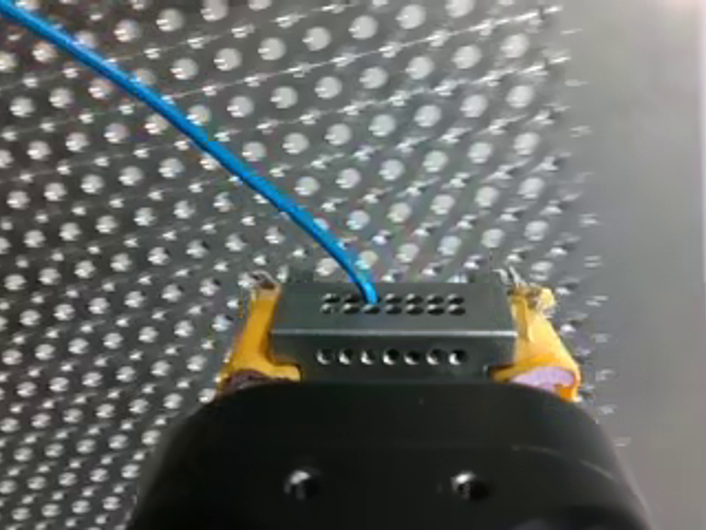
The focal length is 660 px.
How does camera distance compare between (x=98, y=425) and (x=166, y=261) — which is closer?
(x=166, y=261)

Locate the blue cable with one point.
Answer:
(199,133)

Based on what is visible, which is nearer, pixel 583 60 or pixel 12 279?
pixel 583 60

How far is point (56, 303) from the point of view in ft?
1.166

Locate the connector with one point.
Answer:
[387, 343]

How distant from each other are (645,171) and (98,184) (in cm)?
26.1

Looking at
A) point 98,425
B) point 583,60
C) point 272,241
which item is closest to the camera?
point 583,60

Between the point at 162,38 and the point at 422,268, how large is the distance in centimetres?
16.6

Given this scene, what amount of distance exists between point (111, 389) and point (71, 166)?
0.123 m

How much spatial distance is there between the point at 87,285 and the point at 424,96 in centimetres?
19.5

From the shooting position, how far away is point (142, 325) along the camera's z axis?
0.355m

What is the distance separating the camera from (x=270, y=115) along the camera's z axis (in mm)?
327

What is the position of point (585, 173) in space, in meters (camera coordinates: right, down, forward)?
(0.112, -0.044, 0.314)

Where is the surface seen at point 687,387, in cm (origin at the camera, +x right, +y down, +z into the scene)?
(17.9, 6.5, 34.5)

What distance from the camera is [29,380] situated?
1.231ft

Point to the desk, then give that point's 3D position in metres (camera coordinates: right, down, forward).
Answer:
(67, 365), at (-0.154, 0.055, 0.370)

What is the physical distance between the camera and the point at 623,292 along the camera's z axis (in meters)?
0.332

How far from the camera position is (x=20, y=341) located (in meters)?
0.367

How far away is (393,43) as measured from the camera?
0.308 meters

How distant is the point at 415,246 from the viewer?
1.116ft
